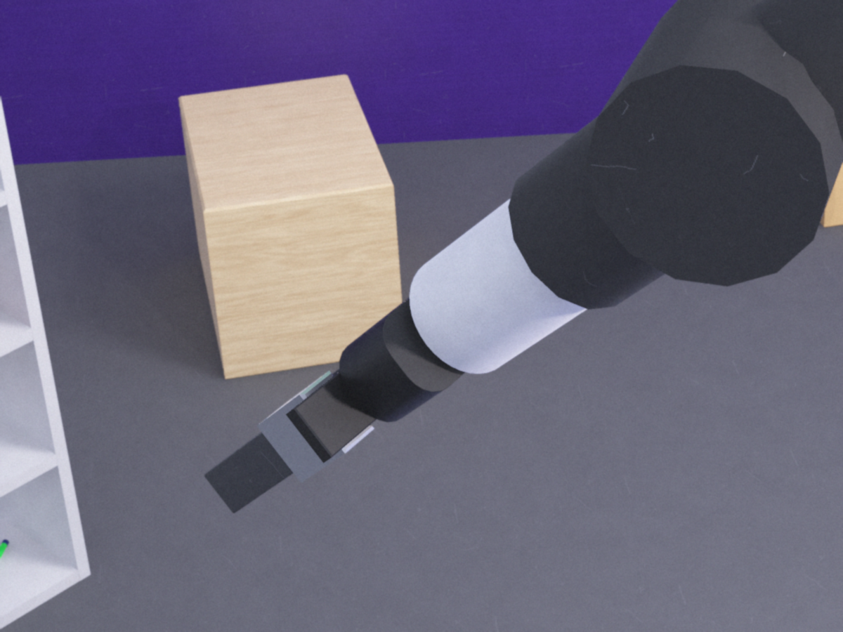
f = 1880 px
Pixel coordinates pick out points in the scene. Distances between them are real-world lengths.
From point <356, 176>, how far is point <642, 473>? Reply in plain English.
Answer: That's roughly 63 cm.
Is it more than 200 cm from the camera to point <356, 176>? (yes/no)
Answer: Yes.
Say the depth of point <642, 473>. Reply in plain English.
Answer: Roughly 269 cm.
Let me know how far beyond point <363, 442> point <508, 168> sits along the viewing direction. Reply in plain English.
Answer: 74 cm more distance.
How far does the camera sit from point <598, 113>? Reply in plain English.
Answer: I'd say 363 cm.
